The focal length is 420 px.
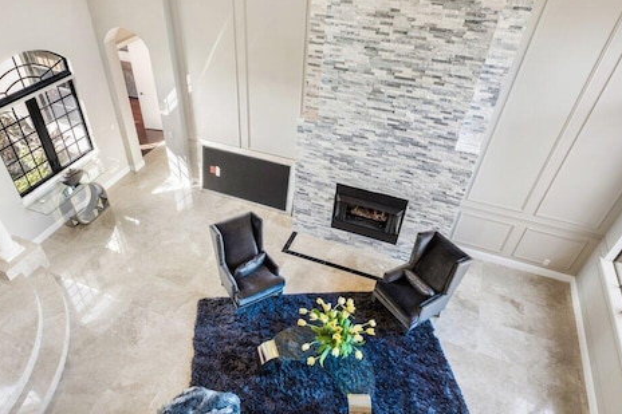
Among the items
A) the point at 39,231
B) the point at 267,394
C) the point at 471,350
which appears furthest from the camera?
the point at 39,231

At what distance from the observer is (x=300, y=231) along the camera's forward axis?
6.70 m

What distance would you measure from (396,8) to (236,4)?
2.28 meters

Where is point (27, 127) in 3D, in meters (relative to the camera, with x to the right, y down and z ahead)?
(-4.27, -1.19, 5.95)

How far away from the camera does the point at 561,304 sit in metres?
5.83

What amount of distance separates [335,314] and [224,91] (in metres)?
3.96

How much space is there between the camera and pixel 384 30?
4819 millimetres

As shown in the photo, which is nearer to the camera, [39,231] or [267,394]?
[267,394]

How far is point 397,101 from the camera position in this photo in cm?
518

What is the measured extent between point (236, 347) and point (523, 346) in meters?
3.46

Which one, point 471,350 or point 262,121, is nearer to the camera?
point 471,350

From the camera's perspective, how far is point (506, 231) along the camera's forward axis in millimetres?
6124

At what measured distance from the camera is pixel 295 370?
15.2 ft

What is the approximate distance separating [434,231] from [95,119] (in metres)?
5.62

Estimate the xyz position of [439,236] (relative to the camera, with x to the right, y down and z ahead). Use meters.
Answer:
(1.56, 0.37, 5.33)

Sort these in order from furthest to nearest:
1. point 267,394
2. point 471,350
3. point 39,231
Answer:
point 39,231, point 471,350, point 267,394

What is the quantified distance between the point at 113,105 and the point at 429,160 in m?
5.32

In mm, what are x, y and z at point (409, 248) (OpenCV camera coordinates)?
(1406, 614, 6219)

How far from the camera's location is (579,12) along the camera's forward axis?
4608 mm

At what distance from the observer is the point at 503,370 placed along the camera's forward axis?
16.3ft

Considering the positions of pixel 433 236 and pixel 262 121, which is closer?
pixel 433 236

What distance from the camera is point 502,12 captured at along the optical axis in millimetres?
4478

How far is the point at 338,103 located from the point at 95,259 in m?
4.11
